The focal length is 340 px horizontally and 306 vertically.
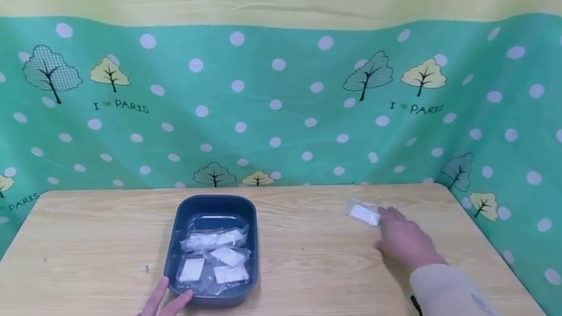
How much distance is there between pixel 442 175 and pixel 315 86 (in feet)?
1.460

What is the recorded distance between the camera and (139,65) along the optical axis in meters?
0.584

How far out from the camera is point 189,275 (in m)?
0.618

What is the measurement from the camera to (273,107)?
0.728 m

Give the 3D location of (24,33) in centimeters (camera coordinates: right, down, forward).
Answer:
(-44.5, -24.0, 52.7)

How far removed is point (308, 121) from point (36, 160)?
0.622 metres

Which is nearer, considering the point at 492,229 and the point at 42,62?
the point at 42,62

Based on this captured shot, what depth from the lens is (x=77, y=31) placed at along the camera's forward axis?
21.18 inches

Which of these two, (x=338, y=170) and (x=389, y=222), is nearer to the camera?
(x=389, y=222)

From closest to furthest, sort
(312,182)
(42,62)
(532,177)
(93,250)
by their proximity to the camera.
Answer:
1. (42,62)
2. (93,250)
3. (532,177)
4. (312,182)

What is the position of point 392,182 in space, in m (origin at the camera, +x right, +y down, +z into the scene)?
(0.266, 0.064, 0.899)

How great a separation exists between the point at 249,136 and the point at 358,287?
38.1 cm

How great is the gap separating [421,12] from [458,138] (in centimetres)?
35.6

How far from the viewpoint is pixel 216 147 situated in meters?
0.734

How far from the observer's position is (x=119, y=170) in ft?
2.523

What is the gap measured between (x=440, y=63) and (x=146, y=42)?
53.6cm

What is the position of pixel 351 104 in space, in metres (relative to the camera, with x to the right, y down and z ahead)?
(0.144, -0.126, 0.753)

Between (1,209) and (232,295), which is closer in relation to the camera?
(232,295)

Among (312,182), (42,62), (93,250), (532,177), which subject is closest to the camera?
(42,62)

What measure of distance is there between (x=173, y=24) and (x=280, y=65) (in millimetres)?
211

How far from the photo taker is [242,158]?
0.771m

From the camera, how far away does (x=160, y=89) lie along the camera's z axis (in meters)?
0.617

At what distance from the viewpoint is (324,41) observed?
630 millimetres
